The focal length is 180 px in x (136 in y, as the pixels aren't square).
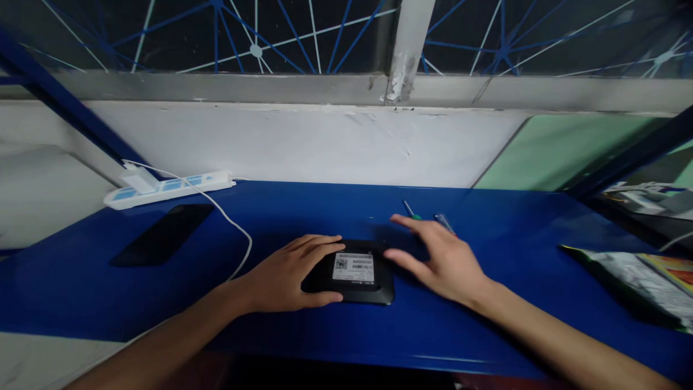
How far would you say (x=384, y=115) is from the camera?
1.118 feet

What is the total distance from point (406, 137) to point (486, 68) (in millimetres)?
251

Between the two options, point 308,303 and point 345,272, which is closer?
point 308,303

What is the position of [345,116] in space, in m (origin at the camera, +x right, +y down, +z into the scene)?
(-0.003, -0.209, 0.349)

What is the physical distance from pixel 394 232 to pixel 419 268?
0.119 meters

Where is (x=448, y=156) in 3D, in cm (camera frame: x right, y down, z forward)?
(24.6, -12.2, 42.2)

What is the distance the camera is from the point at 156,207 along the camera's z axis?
1.465ft

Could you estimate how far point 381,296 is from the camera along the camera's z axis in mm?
238

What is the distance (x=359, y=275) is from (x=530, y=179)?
21.02 inches

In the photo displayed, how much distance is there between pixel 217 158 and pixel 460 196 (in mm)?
675

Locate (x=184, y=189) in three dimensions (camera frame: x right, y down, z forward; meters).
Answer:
(-0.374, -0.019, 0.416)

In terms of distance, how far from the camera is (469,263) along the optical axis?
0.211m

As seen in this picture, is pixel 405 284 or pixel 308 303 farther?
pixel 405 284

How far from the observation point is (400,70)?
0.332 meters

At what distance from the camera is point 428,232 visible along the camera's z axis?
0.694ft

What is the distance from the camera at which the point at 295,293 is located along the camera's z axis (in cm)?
22.3

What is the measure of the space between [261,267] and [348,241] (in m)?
0.133

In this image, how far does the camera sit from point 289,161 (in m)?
0.451

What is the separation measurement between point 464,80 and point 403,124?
20.2 cm

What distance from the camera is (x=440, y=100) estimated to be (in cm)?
41.3
